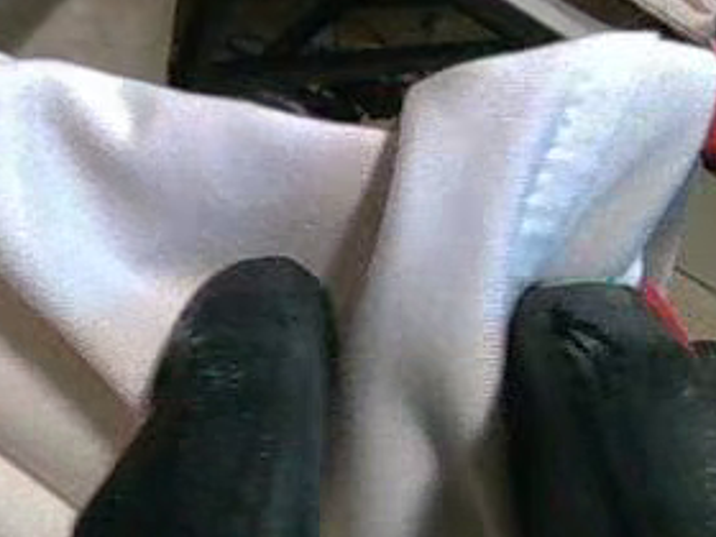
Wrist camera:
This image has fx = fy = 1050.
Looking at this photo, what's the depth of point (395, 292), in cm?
8.9 cm
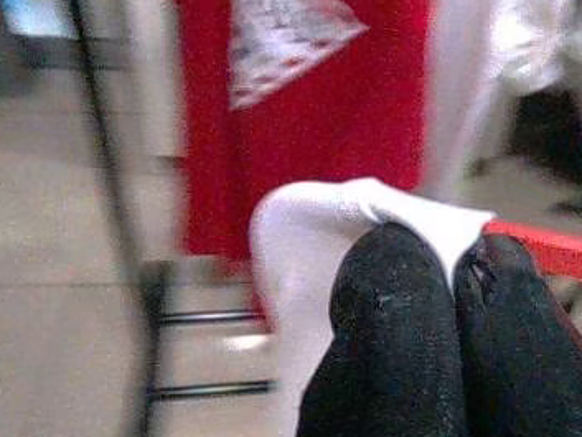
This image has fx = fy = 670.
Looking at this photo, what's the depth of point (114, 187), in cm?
80.0 cm
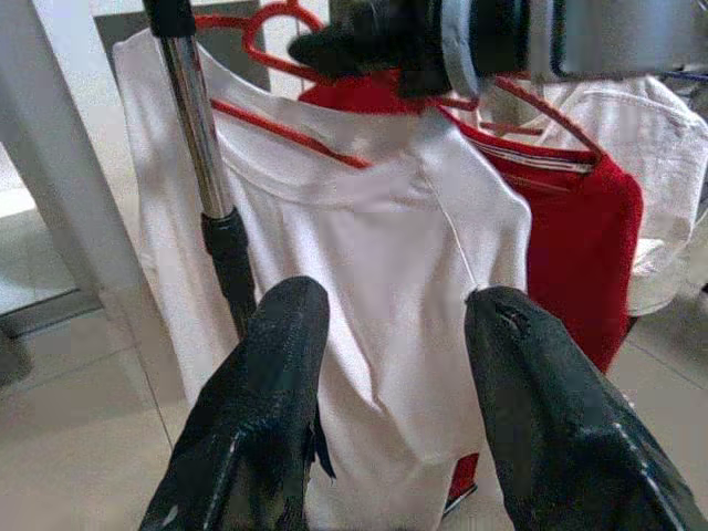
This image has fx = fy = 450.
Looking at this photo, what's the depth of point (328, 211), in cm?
34.3 cm
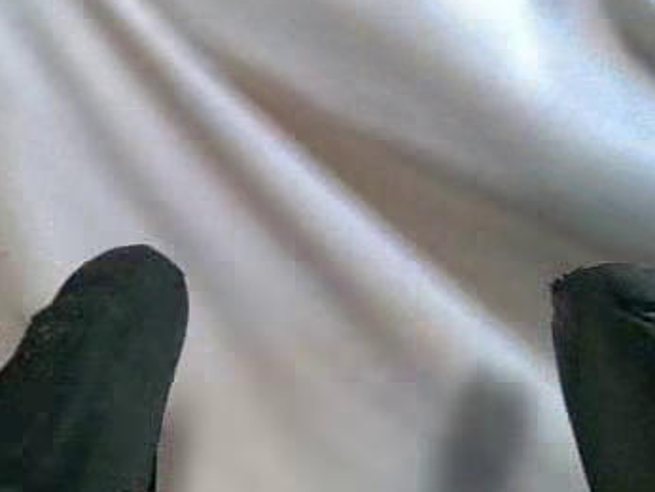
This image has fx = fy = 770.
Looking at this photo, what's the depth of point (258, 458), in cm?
12.7 cm
